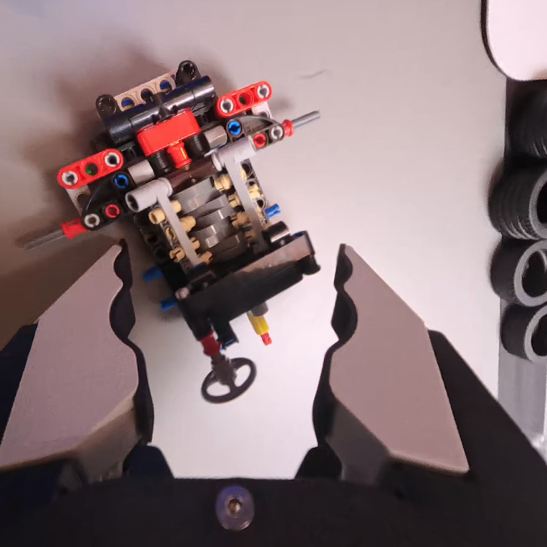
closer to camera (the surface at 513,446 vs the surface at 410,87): surface at 513,446
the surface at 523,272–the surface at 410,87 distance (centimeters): 14.6
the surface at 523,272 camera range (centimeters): 24.3
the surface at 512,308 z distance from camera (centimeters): 24.5
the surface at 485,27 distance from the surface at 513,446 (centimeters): 22.3
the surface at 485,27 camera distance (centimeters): 19.8
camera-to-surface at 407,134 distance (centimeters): 19.2
